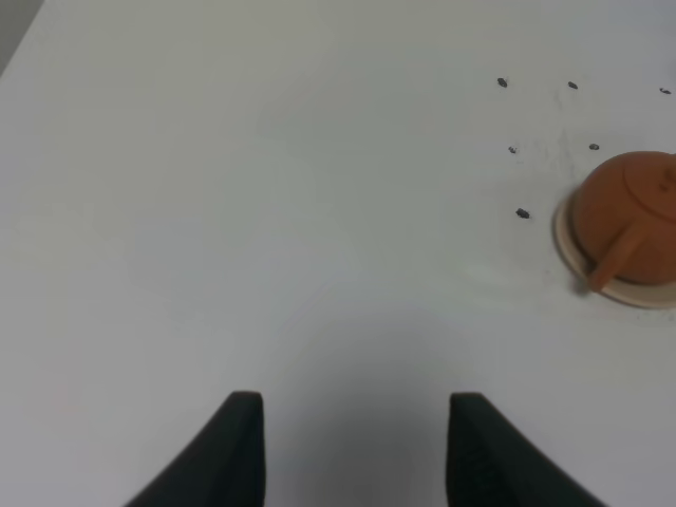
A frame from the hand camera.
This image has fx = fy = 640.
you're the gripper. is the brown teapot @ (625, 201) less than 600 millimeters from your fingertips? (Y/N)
Y

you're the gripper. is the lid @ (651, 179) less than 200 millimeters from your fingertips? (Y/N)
N

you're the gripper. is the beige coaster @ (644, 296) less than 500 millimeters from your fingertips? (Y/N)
Y

